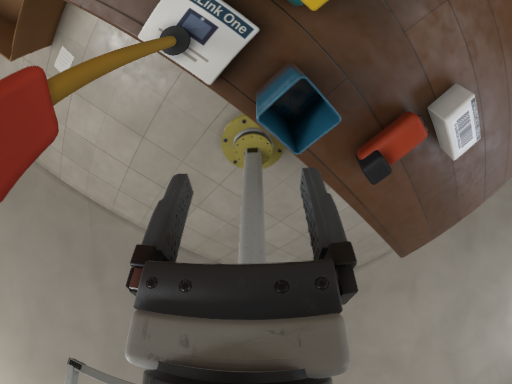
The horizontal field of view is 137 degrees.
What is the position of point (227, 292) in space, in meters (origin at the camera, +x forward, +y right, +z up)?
(0.062, -0.009, -0.032)

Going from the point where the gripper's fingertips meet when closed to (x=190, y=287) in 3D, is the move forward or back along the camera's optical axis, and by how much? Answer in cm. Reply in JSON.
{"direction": "back", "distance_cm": 6.7}

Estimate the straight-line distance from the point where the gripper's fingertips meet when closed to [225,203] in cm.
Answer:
145.5

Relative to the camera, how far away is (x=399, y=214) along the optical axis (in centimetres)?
53.0

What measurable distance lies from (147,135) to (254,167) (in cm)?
71.3

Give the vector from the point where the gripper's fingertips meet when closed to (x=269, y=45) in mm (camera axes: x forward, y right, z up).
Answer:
(130, 27, 206)

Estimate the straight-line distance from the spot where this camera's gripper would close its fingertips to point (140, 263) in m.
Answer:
0.077

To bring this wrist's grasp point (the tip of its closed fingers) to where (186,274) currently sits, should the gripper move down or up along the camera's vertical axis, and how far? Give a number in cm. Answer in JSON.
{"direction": "down", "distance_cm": 3.5}

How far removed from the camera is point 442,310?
1.309 meters

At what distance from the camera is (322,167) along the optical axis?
1.369 feet

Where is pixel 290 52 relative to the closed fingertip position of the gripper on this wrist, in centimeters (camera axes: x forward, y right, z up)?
(13.7, 5.8, 19.9)

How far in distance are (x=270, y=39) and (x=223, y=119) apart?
0.895m

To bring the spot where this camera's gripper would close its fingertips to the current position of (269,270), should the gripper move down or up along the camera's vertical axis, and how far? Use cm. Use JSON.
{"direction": "down", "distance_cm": 3.3}

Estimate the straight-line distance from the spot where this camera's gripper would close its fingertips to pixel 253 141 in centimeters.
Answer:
98.8

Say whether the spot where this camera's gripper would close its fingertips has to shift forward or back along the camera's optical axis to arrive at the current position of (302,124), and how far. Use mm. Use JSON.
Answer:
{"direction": "forward", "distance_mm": 179}

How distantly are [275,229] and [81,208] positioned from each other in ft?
5.687

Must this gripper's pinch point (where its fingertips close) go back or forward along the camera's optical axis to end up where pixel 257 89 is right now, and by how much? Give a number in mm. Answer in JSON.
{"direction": "forward", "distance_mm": 180}

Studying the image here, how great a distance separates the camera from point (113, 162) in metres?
1.279

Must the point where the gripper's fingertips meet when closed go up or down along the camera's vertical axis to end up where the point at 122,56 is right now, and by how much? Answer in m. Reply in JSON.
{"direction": "up", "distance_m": 0.096}

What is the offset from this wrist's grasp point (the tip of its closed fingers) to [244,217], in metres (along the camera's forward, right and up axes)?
(0.642, -0.035, -0.100)
